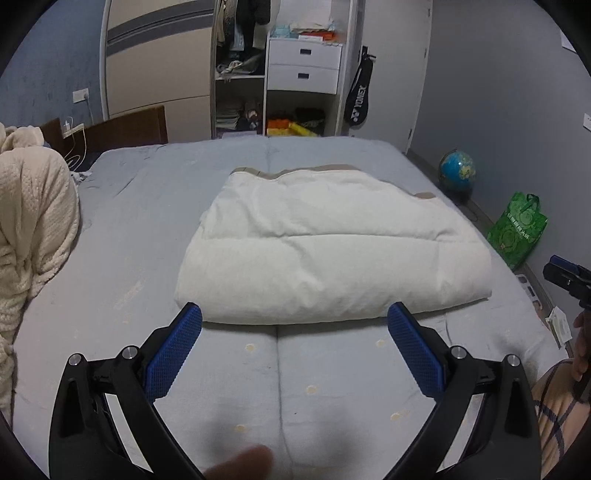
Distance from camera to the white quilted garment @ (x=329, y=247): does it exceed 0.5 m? Nope.
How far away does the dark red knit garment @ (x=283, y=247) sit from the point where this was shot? This image doesn't seem to have a dark red knit garment in it.
